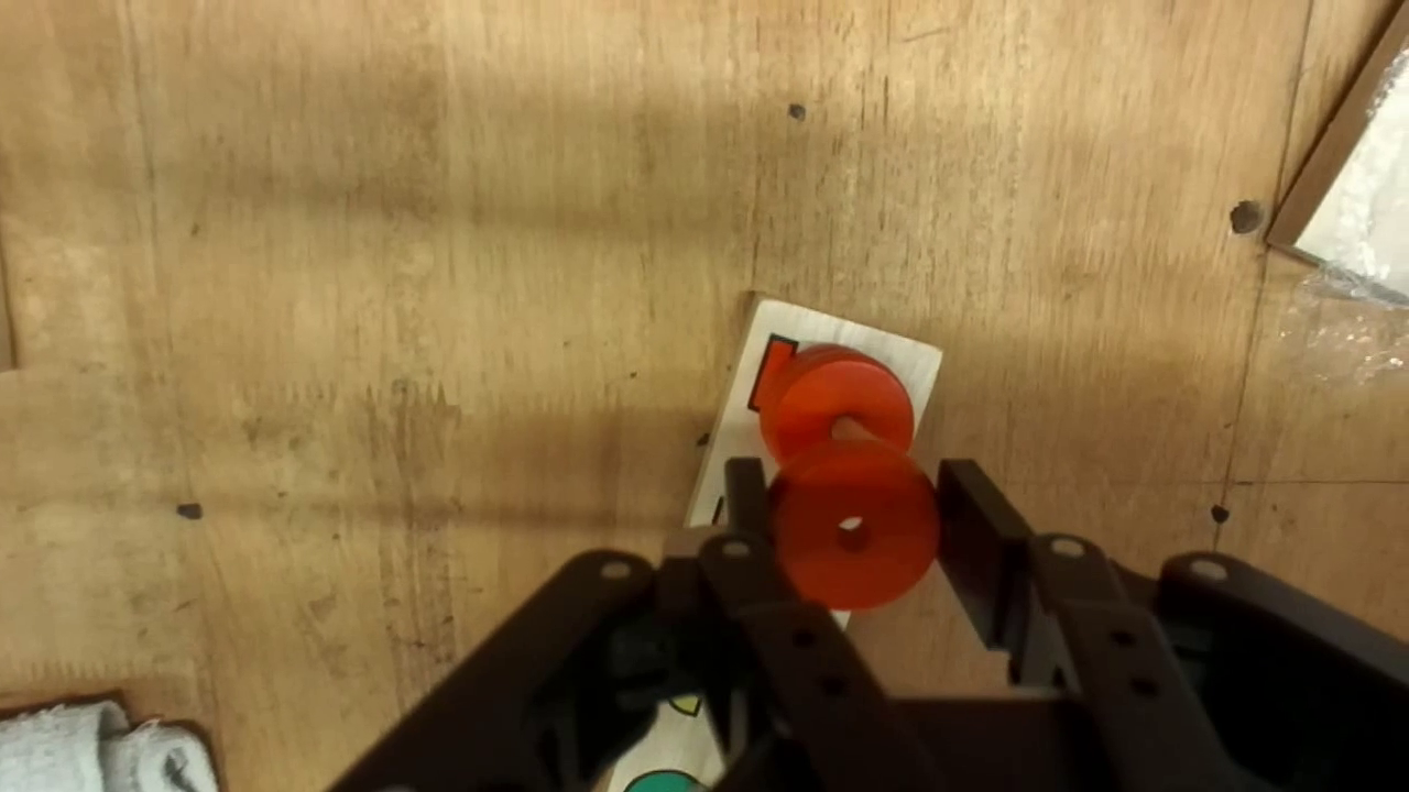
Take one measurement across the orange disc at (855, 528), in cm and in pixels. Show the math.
Physical size ≈ 3.4 cm
Edges: (847, 440), (864, 608)
Size in the image = √((864 − 847)² + (608 − 440)²) = 169 px
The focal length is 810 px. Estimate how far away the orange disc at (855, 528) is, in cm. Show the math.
Distance = focal length × physical size ÷ size in the image = 810 × 3.4 ÷ 169 = 16.3 cm
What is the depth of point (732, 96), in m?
0.210
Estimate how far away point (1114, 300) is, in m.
0.232
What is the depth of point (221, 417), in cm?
21.8
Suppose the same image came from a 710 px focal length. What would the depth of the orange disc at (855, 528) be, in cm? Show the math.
Distance = focal length × physical size ÷ size in the image = 710 × 3.4 ÷ 169 = 14.3 cm
